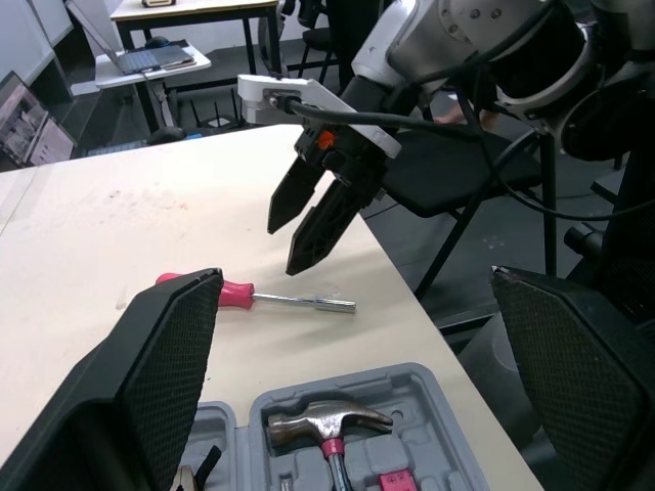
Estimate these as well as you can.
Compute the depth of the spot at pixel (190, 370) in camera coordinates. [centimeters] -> The depth of the spot at pixel (190, 370) is 8.0 centimeters.
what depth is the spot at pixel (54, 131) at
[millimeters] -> From where the picture was taken, the spot at pixel (54, 131) is about 990 millimeters away.
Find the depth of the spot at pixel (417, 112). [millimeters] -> The spot at pixel (417, 112) is at a depth of 291 millimeters.
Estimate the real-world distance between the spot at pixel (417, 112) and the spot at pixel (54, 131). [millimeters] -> From the spot at pixel (417, 112) to the spot at pixel (54, 131) it is 1040 millimeters.
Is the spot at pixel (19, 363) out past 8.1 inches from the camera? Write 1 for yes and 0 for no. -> 1
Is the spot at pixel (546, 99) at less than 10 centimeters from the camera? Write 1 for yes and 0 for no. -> 0
